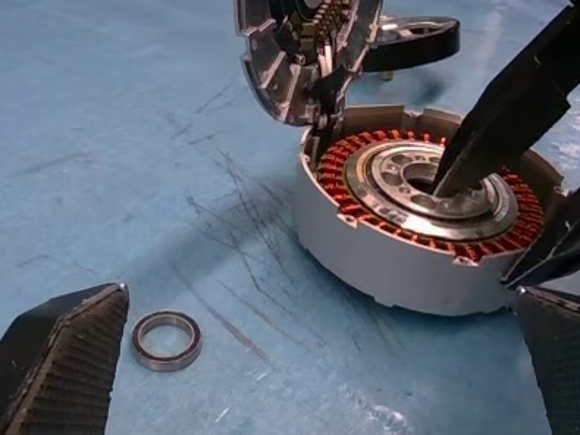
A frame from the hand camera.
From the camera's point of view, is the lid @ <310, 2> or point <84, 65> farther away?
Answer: Point <84, 65> is deeper.
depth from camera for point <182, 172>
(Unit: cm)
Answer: The depth is 23.8 centimeters.
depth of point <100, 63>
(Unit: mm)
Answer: The depth is 318 millimeters.
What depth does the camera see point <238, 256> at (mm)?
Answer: 199 millimeters, roughly.
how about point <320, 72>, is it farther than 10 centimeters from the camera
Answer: yes
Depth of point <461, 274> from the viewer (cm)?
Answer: The depth is 16.3 centimeters.
